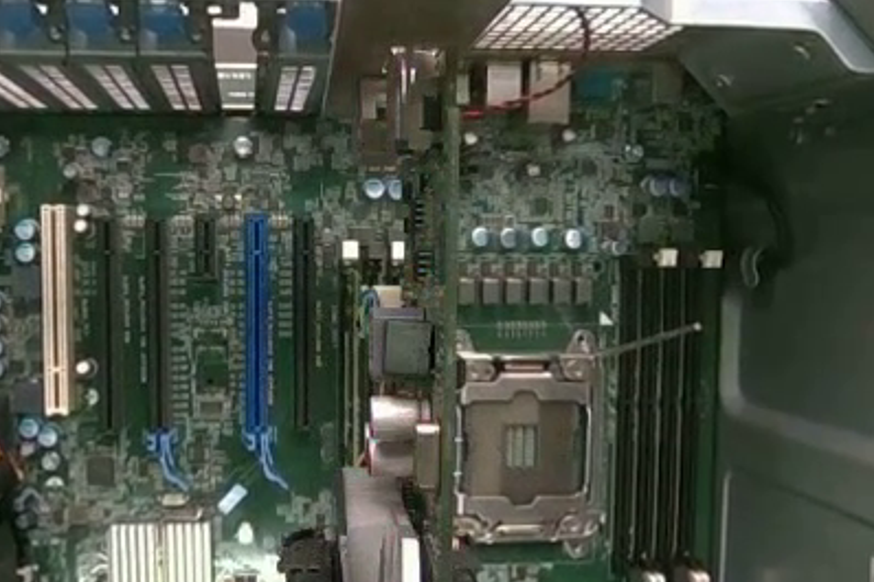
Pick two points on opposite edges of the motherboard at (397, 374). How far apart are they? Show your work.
Real size ≈ 30.4 cm
Endpoints: (11, 404), (712, 351)
Size in the image = √((712 − 11)² + (404 − 351)²) = 703 px
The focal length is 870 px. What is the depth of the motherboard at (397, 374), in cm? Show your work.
Distance = focal length × real size / size in the image = 870 × 30.4 / 703 = 37.6 cm
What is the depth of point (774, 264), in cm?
35.0
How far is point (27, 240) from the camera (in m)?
0.353
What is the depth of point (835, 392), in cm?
31.0
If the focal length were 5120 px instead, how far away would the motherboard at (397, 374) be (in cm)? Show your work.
Distance = focal length × real size / size in the image = 5120 × 30.4 / 703 = 221.4 cm
